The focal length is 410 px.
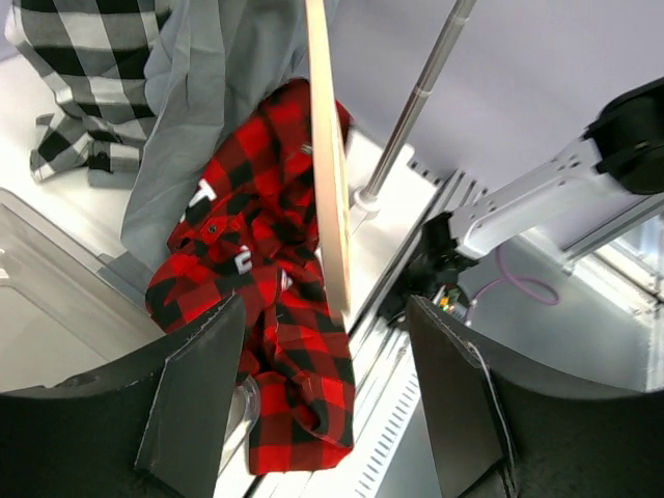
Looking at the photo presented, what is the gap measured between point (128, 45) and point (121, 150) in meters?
0.19

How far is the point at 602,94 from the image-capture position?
643mm

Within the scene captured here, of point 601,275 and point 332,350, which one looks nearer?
point 332,350

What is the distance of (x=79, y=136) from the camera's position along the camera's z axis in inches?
22.45

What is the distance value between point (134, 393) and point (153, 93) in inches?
17.67

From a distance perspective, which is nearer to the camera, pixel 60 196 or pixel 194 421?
pixel 194 421

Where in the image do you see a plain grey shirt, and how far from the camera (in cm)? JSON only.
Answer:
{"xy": [177, 125], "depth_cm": 45.0}

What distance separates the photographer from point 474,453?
83 mm

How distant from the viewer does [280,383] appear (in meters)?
0.46

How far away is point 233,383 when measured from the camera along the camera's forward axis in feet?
0.42

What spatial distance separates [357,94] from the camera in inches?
34.40

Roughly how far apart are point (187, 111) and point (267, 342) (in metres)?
0.27

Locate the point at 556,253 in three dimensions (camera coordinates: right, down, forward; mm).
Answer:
(463, 2, 834)

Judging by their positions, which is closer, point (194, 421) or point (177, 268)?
point (194, 421)

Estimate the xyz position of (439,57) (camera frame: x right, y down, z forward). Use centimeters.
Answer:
(12.7, -23.5, 48.3)

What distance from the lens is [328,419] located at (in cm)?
41.8

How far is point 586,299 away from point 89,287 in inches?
34.12

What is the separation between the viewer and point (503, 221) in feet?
1.62
